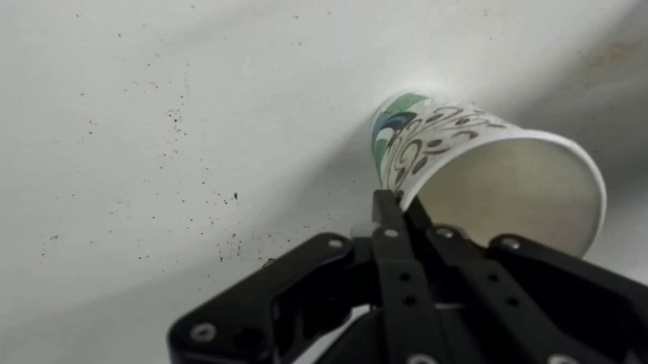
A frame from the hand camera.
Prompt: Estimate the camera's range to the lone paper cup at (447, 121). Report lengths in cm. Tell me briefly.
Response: Roughly 16.6cm.

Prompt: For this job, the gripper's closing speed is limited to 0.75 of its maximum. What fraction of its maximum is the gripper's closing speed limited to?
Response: The closing speed is limited to 0.75 of its maximum.

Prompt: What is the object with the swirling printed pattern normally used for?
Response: It is normally used for holding drinks.

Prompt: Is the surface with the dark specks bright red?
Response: No, the surface is white or pale grey.

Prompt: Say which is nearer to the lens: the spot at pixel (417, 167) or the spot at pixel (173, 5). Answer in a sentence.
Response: It's the spot at pixel (417, 167).

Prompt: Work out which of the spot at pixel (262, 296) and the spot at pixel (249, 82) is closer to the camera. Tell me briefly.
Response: The spot at pixel (262, 296), by the look of it.

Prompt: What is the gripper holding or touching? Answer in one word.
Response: Cup

